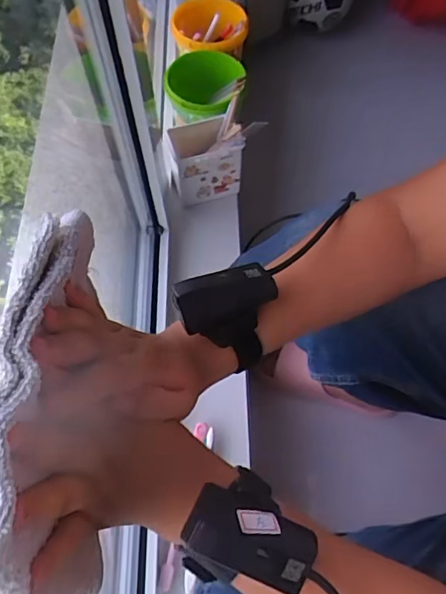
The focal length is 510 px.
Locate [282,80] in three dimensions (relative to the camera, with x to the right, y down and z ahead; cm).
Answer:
(16.3, -59.4, 133.7)

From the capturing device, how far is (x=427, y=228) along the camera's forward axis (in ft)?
1.26

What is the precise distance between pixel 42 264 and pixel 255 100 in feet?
4.05

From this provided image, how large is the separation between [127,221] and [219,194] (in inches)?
6.49

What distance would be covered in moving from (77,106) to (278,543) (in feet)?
2.37

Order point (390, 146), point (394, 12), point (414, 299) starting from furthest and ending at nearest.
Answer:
point (390, 146) > point (394, 12) > point (414, 299)

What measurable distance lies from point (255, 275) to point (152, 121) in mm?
561

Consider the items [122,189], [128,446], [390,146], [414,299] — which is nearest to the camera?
[128,446]

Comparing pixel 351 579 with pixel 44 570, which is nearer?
pixel 44 570

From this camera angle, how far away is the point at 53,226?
260mm

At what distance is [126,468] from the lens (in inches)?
11.61

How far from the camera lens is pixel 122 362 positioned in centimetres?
28.5

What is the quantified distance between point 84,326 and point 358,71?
1366mm

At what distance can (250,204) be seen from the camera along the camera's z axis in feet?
5.09

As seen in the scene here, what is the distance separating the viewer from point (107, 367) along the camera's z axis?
27.4 centimetres

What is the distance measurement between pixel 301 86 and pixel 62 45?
0.81 m

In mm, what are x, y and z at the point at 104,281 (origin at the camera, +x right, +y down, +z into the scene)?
(-190, -25, 817)

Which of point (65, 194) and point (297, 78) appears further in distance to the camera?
point (297, 78)

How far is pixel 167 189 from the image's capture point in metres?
0.83

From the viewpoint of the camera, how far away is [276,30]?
124.9 centimetres

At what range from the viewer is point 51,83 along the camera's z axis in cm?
80.7

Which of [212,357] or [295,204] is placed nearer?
[212,357]

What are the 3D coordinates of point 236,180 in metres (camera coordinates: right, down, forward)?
(0.023, -0.193, 0.822)
